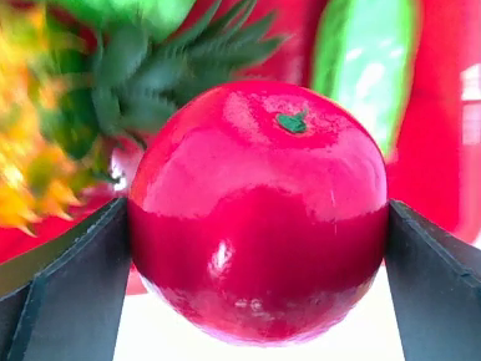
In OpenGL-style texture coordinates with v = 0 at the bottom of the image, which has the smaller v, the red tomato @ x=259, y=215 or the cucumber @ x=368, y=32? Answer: The red tomato
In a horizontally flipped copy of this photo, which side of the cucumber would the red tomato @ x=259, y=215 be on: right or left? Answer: Right
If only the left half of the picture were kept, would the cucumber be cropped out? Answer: Yes
